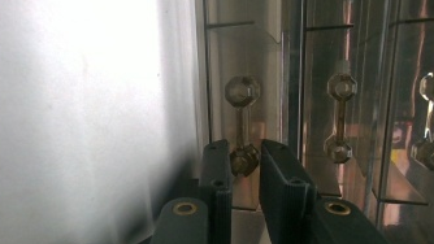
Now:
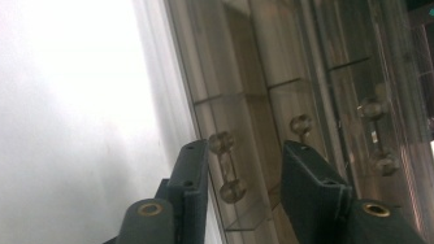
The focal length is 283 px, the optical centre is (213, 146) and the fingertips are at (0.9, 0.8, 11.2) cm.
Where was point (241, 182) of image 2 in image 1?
[255, 149]
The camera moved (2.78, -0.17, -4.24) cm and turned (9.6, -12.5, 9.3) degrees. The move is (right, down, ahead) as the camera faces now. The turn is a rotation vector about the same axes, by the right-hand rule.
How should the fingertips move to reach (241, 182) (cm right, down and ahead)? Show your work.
Same point in image 1: (255, 149)
Lens distortion: small
Corrected for the turn = (255, 149) rotated by (-9.6, 12.5, -9.3) degrees = (326, 186)
Disparity in x = 326 - 241 = 85 px
Pixels from centre = 326 - 213 = 113 px
Depth = (focal length * move right - pixels from centre * move ahead) / disparity = (283 * 2.78 - 113 * (-4.24)) / 85 = (786.74 - (-479.12)) / 85 = 1265.86 / 85 = 14.9 cm
Right of the camera = (x - centre x) * depth / focal length = (241 - 213) * 14.9 / 283 = 1.5 cm
Down from the camera = (y - centre y) * depth / focal length = (182 - 146) * 14.9 / 283 = 1.9 cm
From the fingertips = (right, down, depth) - fingertips = (1.5, 1.9, 14.9) - (0.9, 0.8, 11.2) = (0.6, 1.1, 3.7) cm
Would closing now pinch that exact spot? no
